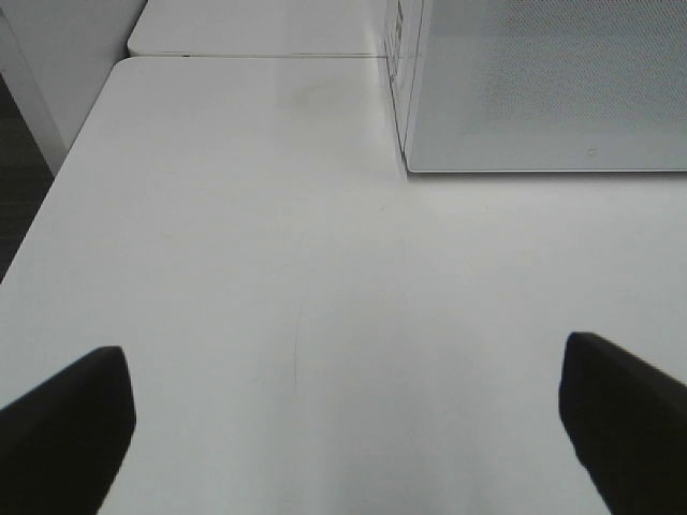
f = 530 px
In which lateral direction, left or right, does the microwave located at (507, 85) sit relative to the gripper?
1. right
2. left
1
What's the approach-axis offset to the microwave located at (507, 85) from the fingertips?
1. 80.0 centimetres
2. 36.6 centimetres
2
